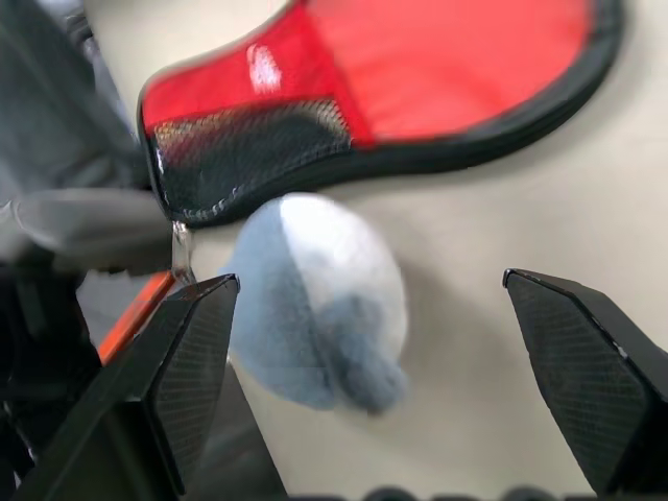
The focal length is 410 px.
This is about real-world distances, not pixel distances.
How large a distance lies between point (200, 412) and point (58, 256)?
0.370 metres

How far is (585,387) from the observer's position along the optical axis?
0.073 metres

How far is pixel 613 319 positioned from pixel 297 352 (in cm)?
7.5

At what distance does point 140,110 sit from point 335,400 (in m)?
0.198

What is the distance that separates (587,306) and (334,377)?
0.062 metres

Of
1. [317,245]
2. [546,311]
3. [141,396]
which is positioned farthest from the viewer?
[317,245]

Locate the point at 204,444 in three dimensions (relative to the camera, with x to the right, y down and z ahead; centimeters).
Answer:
(-2.4, 3.7, 7.9)

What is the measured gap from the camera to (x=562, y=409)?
3.20 inches

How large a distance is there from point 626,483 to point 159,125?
230 millimetres

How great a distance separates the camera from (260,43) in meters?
0.222

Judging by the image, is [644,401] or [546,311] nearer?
[644,401]

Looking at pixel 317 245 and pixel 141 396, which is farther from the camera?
pixel 317 245

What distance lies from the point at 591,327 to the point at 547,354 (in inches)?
0.70

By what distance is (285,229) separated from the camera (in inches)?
5.10

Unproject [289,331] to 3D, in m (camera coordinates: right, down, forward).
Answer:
(-0.011, 0.023, 0.118)

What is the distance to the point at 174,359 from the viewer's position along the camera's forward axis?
66mm

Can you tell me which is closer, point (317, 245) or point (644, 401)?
point (644, 401)

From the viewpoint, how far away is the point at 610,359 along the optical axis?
2.62 inches

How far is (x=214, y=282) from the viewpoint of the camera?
95 mm

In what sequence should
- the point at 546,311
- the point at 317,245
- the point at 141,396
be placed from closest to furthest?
1. the point at 141,396
2. the point at 546,311
3. the point at 317,245

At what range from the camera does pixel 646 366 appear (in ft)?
0.204

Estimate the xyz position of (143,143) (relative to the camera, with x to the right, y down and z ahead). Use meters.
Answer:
(-0.099, -0.058, 0.223)

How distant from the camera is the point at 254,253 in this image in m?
0.133
